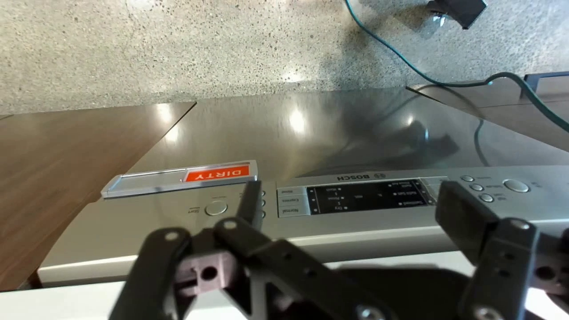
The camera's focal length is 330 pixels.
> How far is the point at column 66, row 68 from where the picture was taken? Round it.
98 cm from the camera.
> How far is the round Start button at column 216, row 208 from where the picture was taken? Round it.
32 cm from the camera.
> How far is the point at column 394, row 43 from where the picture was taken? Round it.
99 cm from the camera.
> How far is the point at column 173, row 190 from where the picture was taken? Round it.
37 cm from the camera.
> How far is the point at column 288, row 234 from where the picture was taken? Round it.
28 cm from the camera.
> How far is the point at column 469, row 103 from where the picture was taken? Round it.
74 cm from the camera.
